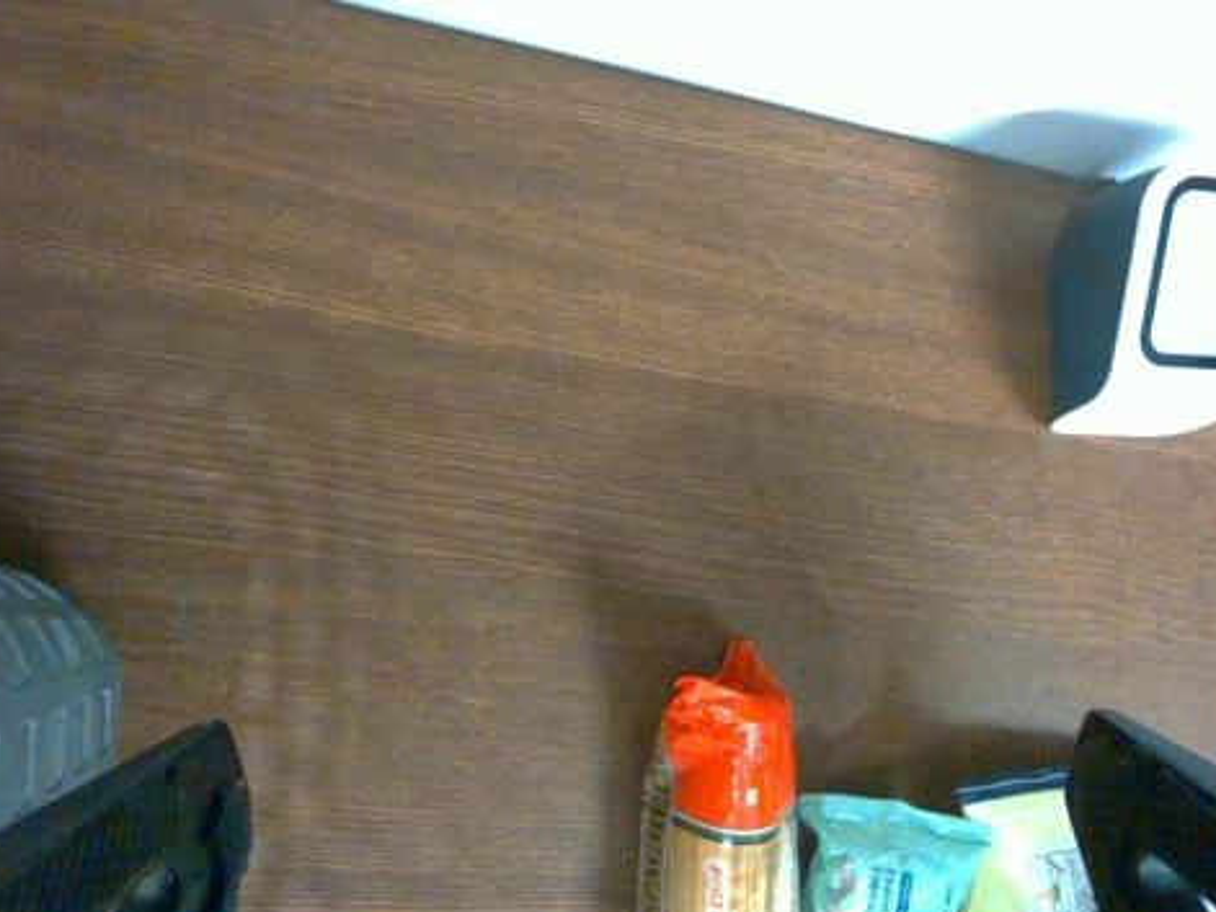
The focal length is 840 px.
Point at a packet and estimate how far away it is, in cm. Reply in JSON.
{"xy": [899, 853], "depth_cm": 36.8}
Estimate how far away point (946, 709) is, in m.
0.420
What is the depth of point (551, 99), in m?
0.411
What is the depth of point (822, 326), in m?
0.429
